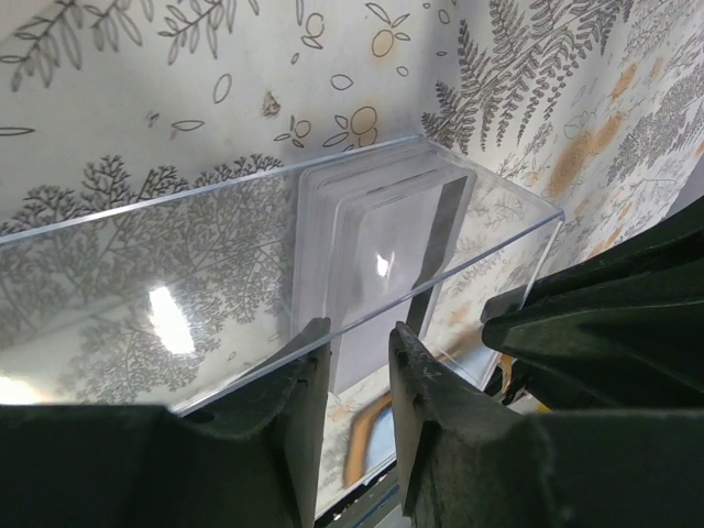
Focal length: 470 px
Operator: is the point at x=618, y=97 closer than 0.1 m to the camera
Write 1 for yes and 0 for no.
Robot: 0
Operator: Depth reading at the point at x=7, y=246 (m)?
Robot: Around 0.105 m.
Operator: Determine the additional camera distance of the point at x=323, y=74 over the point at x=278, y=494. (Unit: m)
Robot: Around 0.074 m.
